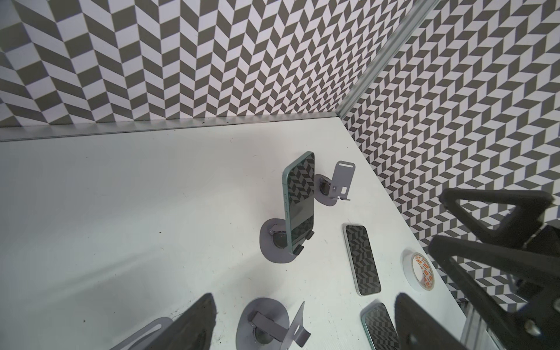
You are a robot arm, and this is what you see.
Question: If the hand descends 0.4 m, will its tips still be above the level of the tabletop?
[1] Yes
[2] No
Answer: [2]

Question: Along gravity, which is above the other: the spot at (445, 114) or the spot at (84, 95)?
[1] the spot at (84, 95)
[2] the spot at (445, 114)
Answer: [2]

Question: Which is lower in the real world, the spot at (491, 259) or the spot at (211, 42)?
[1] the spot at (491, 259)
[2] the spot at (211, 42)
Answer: [2]

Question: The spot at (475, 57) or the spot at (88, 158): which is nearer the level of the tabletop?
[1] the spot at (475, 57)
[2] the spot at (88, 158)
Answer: [2]

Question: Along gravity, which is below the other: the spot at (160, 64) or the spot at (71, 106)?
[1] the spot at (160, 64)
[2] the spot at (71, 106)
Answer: [2]

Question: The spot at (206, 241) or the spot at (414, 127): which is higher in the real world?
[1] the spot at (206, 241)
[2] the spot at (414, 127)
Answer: [2]

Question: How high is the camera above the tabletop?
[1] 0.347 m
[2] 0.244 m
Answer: [1]

